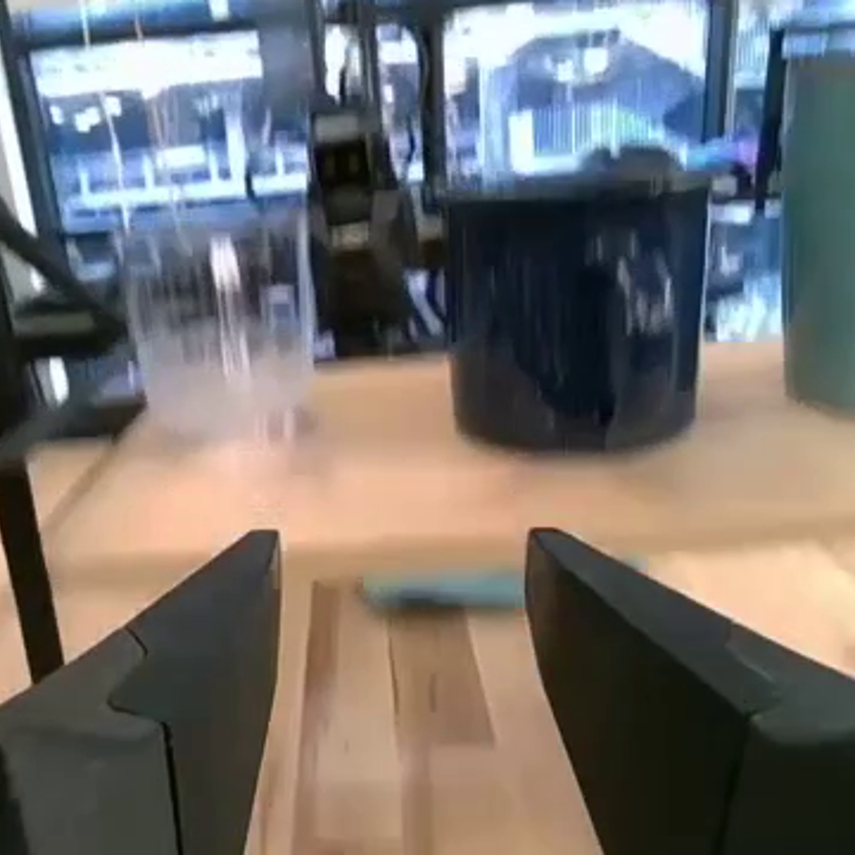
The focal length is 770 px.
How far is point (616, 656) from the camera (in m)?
0.078
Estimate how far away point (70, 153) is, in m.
3.471
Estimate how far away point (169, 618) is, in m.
0.076
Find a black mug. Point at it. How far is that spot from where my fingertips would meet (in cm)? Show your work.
Where the fingertips would meet: at (412, 559), depth ≈ 10.9 cm
Black mug: at (575, 252), depth ≈ 23.0 cm
Forward = object depth - fingertip depth = 23.0 - 10.9 = 12.1 cm
Right of the fingertips ≈ 6.1 cm
Down from the fingertips ≈ -7.1 cm
Distance = √(forward² + right² + down²) = √(12.1² + 6.1² + (-7.1)²) = 15.3 cm
